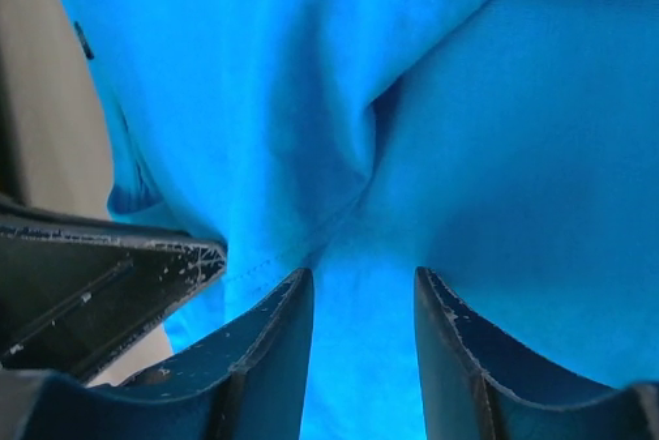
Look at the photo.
Question: Left or right: where is the blue cloth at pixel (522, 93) relative to the jaws?
Answer: Right!

Question: From where this photo was taken, how far away is the blue cloth? (in centimeters)
Answer: Around 11.2 cm.

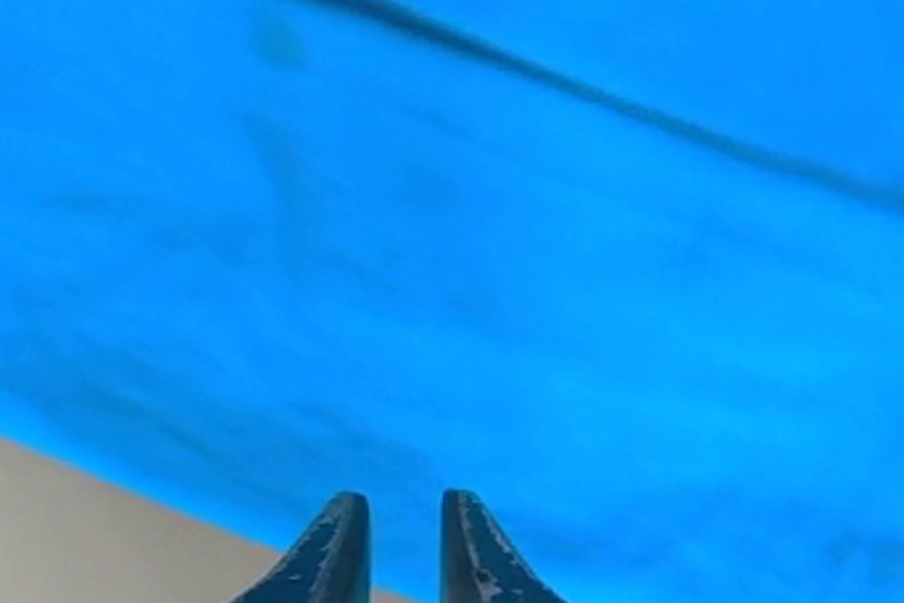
Question: Left or right: where is the blue cloth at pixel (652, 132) relative to the jaws?
Answer: Right!

Question: From where this photo was taken, how far away is the blue cloth? (in centimeters)
Answer: Around 19.5 cm.

